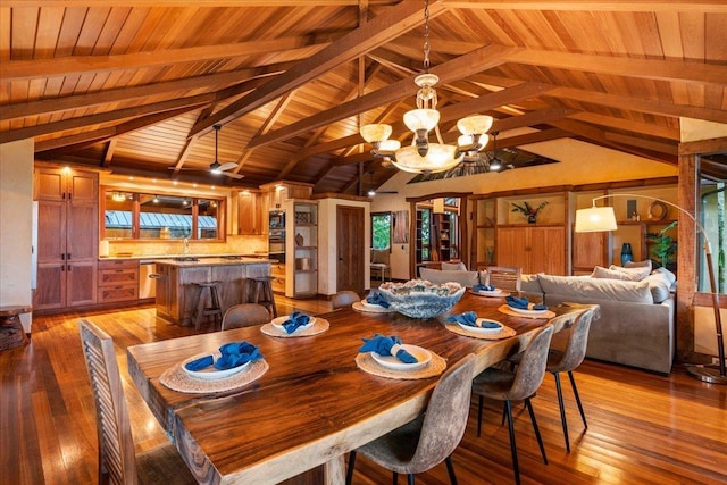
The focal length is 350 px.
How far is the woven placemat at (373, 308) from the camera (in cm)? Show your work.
Edge pixels: (352, 304), (392, 311)
Real span ~ 29.1 cm
Span in the image = sqrt((392 - 352)**2 + (311 - 304)**2) = 41 px
Depth = focal length * real span / span in the image = 350 * 29.1 / 41 = 248.4 cm
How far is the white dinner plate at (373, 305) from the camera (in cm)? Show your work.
Edge pixels: (361, 300), (384, 309)
Real span ~ 18.5 cm
Span in the image = sqrt((384 - 361)**2 + (309 - 300)**2) = 25 px
Depth = focal length * real span / span in the image = 350 * 18.5 / 25 = 259.0 cm
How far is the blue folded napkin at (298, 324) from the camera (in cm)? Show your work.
Edge pixels: (283, 328), (310, 315)
Real span ~ 17.4 cm
Span in the image = sqrt((310 - 283)**2 + (328 - 315)**2) = 30 px
Depth = focal length * real span / span in the image = 350 * 17.4 / 30 = 203.0 cm
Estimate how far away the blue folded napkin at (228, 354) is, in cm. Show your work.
Edge pixels: (186, 369), (258, 347)
Real span ~ 30.6 cm
Span in the image = sqrt((258 - 186)**2 + (369 - 347)**2) = 75 px
Depth = focal length * real span / span in the image = 350 * 30.6 / 75 = 142.8 cm
